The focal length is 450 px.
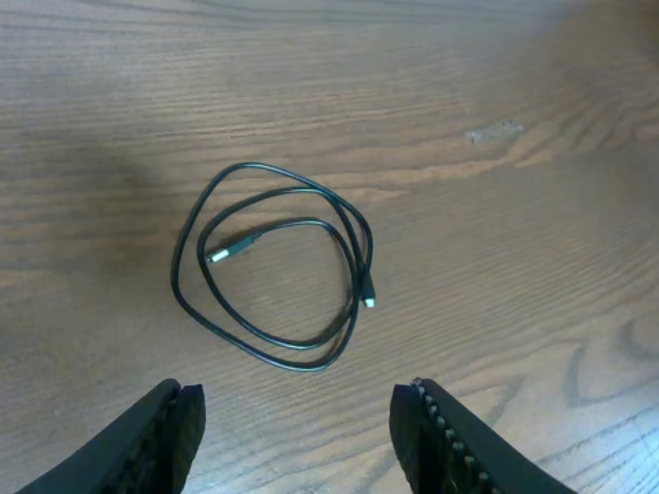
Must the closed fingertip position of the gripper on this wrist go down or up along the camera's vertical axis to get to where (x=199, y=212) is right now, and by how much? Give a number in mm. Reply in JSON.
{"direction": "up", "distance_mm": 60}

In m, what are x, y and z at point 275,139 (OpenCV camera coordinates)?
(-0.046, -0.090, 0.371)

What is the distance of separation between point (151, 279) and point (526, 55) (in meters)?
0.510

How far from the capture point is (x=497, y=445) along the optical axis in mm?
68

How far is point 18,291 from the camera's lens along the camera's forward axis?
0.259 m

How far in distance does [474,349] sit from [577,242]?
0.184 meters

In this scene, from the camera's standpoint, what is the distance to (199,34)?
0.381 meters

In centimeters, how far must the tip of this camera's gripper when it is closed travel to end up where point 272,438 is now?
21.3

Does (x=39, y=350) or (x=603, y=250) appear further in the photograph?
(x=603, y=250)

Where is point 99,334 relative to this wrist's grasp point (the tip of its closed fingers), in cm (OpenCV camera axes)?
(-13.6, 2.1, 17.3)

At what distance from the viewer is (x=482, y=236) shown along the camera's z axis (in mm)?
418

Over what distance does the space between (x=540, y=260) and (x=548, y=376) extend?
0.109m

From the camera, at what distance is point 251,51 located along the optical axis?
396 millimetres

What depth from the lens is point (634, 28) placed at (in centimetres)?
68.3

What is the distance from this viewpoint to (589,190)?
502 mm

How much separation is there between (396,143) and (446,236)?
0.098m

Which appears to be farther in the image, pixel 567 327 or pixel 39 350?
pixel 567 327

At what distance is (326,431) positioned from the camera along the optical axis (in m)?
0.301

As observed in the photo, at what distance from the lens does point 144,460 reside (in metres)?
0.072

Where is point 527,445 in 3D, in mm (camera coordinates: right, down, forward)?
(154, 155, 357)

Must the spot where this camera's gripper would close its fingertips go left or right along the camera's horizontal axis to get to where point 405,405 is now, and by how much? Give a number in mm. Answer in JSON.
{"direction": "right", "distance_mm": 24}

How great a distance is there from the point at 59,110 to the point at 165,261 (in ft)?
0.450

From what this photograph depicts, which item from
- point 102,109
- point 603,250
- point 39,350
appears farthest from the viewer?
point 603,250

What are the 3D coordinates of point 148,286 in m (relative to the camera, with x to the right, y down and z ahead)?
(-0.121, 0.026, 0.290)

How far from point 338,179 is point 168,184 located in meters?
0.140

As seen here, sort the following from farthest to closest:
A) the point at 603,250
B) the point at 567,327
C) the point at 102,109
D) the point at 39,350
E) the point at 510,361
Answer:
the point at 603,250
the point at 567,327
the point at 510,361
the point at 102,109
the point at 39,350

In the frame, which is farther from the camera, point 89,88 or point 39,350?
point 89,88
